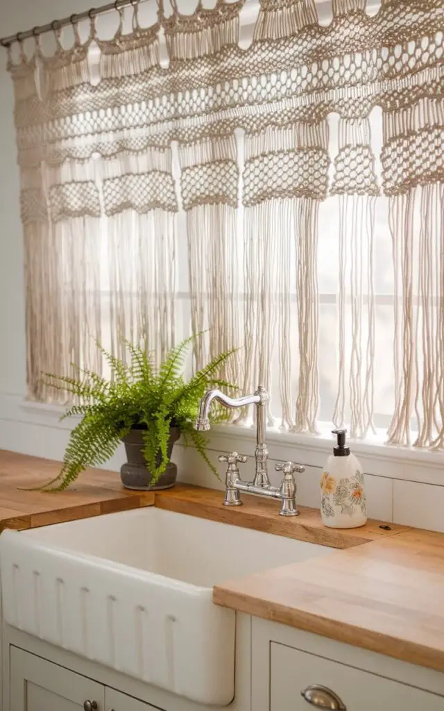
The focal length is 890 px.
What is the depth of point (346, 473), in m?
1.98
